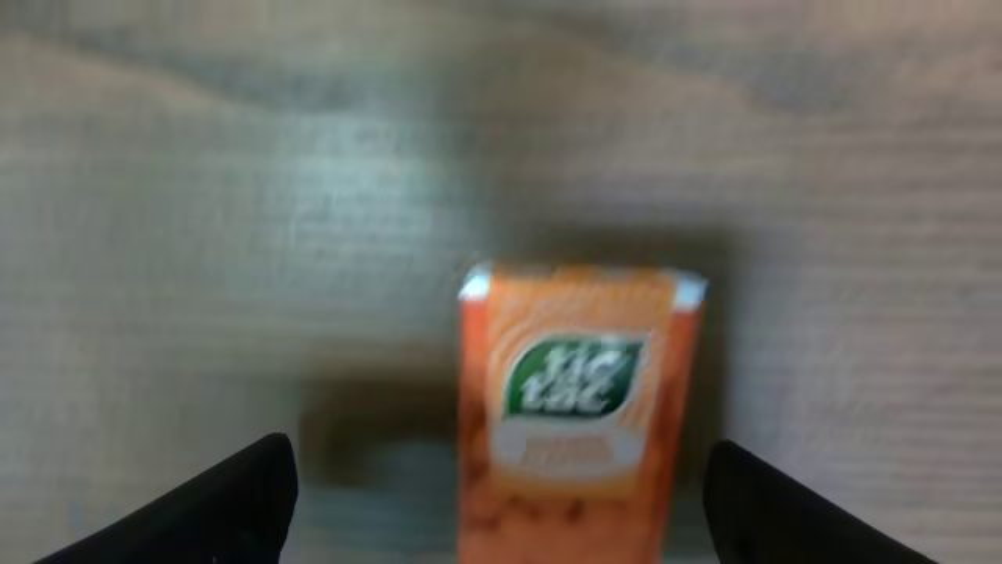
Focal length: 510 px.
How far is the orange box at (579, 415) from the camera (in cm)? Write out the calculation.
True size: about 3.7 cm
Opposite edges: (460, 414), (681, 417)
Size in pixels = sqrt((681 - 460)^2 + (417 - 414)^2) = 221 px
Depth = focal length * true size / size in pixels = 510 * 3.7 / 221 = 8.5 cm
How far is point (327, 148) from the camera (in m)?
0.090
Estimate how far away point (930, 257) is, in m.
0.090
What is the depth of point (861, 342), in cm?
9.4
